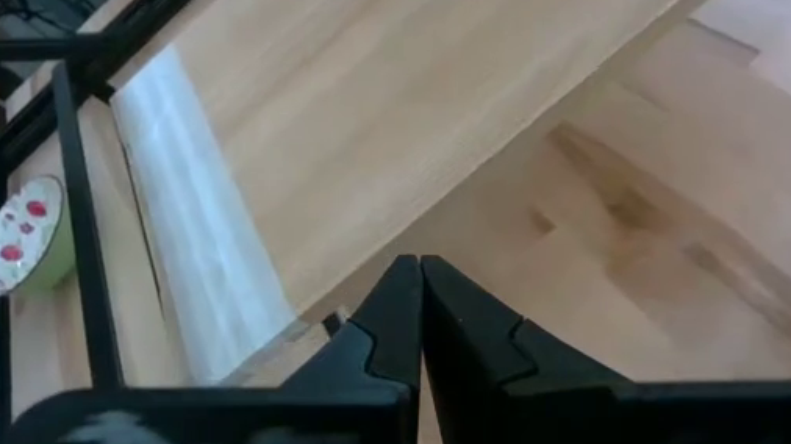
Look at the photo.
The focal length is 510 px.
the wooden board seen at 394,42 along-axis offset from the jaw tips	4 inches
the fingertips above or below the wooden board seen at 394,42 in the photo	below
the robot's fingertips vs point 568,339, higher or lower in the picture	higher
